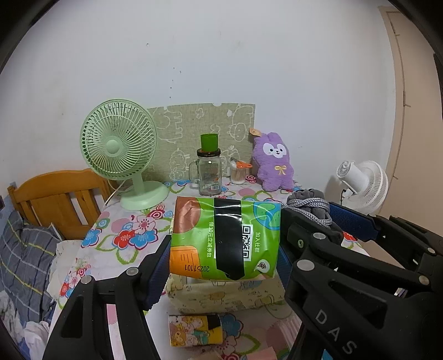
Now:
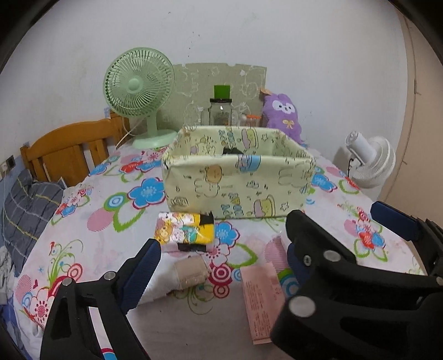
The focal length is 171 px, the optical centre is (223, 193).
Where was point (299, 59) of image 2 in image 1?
[289, 90]
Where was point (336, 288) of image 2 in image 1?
on the gripper
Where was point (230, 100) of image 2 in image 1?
[218, 152]
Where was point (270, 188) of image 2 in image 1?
[270, 291]
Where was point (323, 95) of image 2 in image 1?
[313, 127]
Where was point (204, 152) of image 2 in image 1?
hidden
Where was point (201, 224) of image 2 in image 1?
[210, 329]
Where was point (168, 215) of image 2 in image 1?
[178, 319]
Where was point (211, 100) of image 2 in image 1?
[198, 153]
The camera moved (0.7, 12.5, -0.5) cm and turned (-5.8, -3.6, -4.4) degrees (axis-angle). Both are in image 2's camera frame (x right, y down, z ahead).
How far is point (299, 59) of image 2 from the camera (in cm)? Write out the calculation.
Match in image 1: (289, 90)
Lens distortion: too large to triangulate
Depth by eye ≈ 49.4 cm
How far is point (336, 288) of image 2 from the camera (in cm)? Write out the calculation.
Match in image 1: it moves with the camera, so can't triangulate
Depth by eye ≈ 4.4 cm
